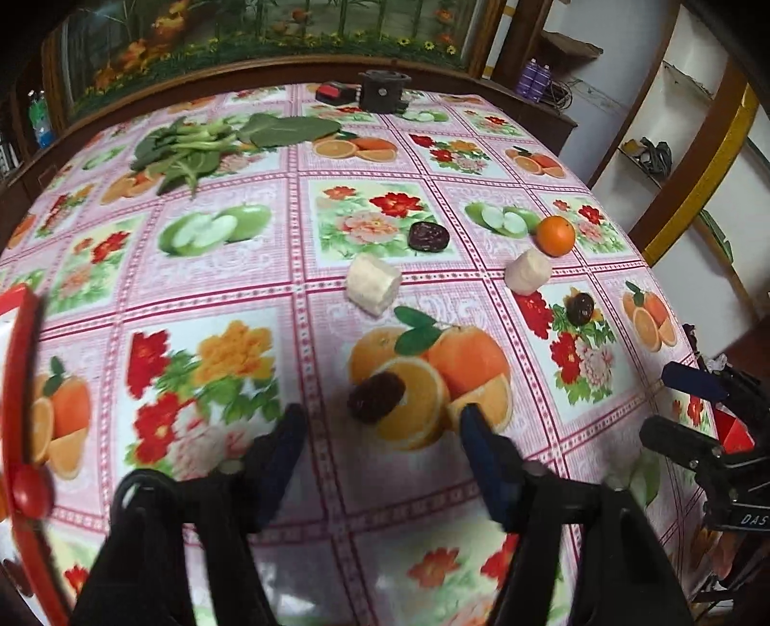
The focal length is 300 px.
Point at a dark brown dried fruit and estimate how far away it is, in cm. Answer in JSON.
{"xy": [380, 392], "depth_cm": 12.5}
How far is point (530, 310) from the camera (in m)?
0.184
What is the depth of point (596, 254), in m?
0.230
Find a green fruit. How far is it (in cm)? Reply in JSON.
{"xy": [252, 218], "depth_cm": 18.3}
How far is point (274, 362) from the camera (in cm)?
13.6
